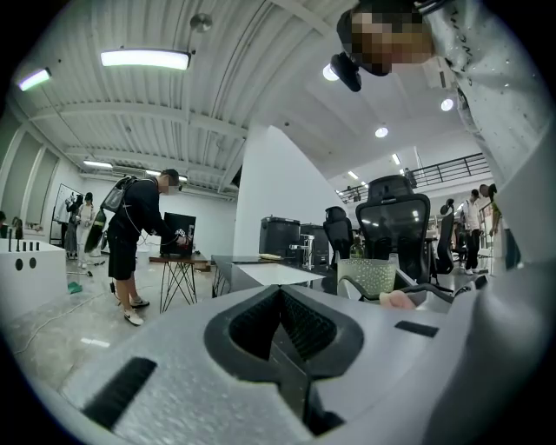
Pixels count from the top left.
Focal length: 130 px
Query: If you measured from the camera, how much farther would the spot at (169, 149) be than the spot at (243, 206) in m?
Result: 0.80 m.
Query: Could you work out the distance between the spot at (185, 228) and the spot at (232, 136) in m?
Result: 1.75 m.
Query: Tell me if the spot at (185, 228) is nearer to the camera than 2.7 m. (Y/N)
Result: Y.
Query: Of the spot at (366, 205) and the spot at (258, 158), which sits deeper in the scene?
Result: The spot at (258, 158).
